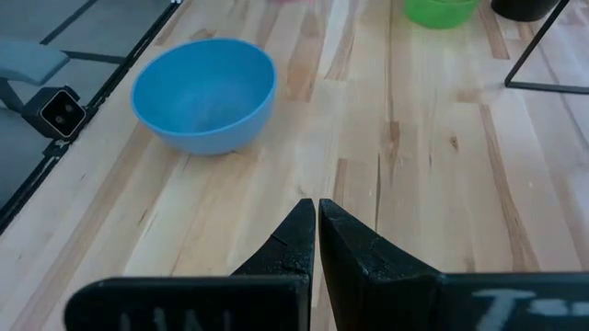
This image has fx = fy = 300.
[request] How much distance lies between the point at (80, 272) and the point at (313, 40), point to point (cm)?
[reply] The distance is about 41.8 centimeters.
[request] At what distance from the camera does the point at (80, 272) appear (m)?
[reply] The depth is 0.272 meters.
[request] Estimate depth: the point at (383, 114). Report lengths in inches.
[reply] The camera is 14.6 inches from the point at (383, 114).
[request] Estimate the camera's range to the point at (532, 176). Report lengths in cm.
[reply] Roughly 31.0 centimeters.
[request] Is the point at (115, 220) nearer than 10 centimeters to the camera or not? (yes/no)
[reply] no
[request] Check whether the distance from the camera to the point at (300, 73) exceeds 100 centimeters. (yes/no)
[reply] no
